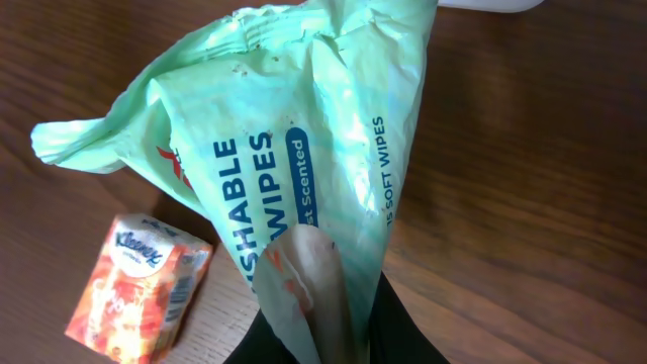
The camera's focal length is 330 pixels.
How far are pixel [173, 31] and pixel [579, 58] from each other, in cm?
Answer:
Around 25 cm
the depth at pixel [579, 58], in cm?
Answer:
Around 18 cm
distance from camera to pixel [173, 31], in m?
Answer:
Around 0.23 m
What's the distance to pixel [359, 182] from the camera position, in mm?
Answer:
Around 68 mm
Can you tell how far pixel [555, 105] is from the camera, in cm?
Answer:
Around 18 cm
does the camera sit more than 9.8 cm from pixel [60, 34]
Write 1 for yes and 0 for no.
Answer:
1
